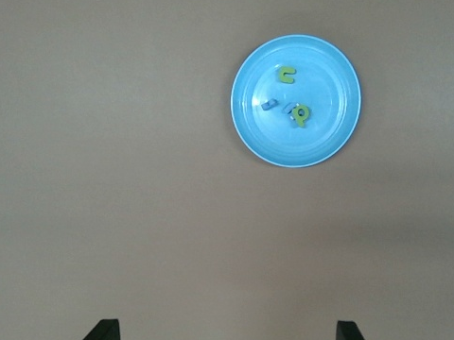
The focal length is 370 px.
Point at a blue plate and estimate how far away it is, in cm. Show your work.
Pixel: (292, 71)
Edges: (296, 35), (296, 166)
Span in the image = 166 − 35 = 131 px
Physical span ≈ 19.8 cm
Distance = focal length × physical span / span in the image = 370 × 19.8 / 131 = 55.9 cm
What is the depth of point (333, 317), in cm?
65.8
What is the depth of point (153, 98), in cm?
60.2
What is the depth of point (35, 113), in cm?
61.8
